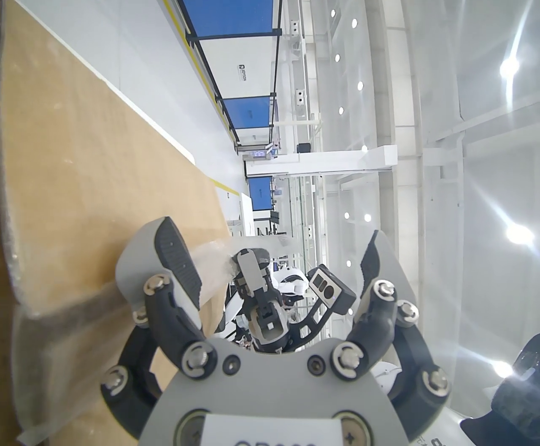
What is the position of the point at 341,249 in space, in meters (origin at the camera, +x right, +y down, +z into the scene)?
(2.983, 1.199, 9.078)

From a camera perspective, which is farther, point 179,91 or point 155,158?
point 179,91

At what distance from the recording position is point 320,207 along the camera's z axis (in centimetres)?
915.7

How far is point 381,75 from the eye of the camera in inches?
277.76

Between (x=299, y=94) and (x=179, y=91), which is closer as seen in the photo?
(x=179, y=91)

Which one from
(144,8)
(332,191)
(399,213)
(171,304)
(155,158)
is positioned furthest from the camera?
(332,191)

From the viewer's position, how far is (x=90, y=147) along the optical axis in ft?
0.322

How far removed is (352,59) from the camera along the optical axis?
732.1 centimetres

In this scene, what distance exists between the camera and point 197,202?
0.856ft

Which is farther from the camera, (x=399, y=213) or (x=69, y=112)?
(x=399, y=213)

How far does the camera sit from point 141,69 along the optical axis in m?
1.452

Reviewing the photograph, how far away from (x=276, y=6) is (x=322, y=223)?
7799mm

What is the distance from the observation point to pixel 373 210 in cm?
824.6

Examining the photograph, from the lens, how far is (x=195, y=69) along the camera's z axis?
2631 mm

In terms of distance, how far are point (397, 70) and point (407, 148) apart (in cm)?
264.3

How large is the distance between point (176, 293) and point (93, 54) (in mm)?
1625

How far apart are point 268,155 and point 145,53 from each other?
19.195 feet

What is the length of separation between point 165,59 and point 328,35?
878.1cm

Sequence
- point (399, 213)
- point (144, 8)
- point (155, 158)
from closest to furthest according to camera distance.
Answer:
point (155, 158) → point (144, 8) → point (399, 213)

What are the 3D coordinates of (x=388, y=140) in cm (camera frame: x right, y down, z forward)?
(420.6, -310.3, 739.1)

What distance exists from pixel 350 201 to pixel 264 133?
520.3cm

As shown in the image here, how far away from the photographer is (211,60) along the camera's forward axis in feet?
9.117

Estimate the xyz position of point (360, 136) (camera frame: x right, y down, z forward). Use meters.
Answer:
(3.414, -3.478, 8.013)
